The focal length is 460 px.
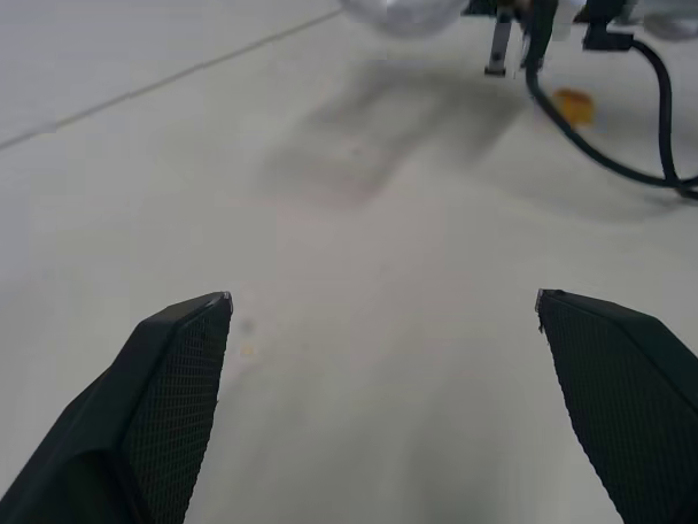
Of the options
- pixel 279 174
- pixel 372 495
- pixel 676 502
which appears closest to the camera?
pixel 676 502

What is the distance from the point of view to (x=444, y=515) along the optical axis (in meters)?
0.127

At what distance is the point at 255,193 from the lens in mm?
230

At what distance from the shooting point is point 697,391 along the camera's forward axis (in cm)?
6.2

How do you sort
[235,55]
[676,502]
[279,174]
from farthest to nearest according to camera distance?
[235,55] > [279,174] > [676,502]

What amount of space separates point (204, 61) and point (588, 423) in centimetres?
33.9

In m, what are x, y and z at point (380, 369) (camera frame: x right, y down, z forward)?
(0.011, 0.038, 0.160)

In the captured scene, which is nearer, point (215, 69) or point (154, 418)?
point (154, 418)

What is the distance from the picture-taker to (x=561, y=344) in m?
0.093

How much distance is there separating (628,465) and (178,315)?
7.8cm

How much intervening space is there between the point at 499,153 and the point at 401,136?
2.41 inches

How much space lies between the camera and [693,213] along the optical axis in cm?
24.1

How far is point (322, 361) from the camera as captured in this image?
15.9 cm

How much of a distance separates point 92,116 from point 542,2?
0.253 m

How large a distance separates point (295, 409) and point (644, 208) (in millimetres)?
215

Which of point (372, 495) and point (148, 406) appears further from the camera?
point (372, 495)

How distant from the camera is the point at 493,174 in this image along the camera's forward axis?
26.0 cm

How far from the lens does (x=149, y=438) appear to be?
6.3 cm

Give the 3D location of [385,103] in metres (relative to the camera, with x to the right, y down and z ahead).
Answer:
(0.025, -0.108, 0.310)

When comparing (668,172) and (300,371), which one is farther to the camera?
(668,172)

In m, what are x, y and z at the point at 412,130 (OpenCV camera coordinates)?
(0.041, -0.084, 0.289)

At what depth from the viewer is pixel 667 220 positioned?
0.772ft
